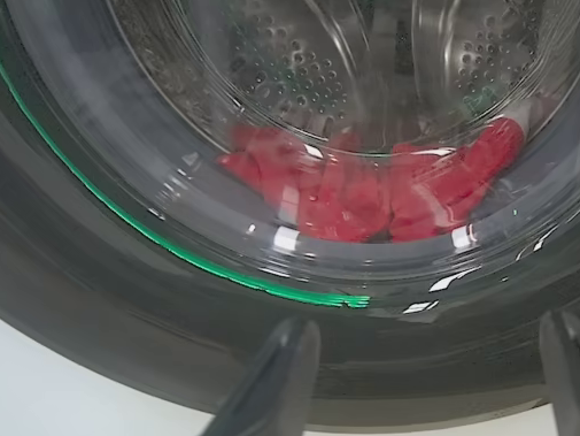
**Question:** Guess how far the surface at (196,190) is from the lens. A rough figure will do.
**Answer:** The depth is 34 cm.

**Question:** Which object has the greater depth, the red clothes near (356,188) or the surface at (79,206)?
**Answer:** Farther: the red clothes near (356,188)

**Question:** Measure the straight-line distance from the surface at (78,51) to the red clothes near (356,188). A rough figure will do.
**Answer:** About 16 cm apart.

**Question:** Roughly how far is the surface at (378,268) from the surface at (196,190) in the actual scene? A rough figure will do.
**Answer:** Straight line: 11 cm.

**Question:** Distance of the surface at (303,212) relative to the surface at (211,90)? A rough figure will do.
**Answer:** About 10 cm apart.

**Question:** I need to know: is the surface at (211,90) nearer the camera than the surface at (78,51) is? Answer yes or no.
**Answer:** no

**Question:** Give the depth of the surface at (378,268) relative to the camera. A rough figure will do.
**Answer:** 34 cm.

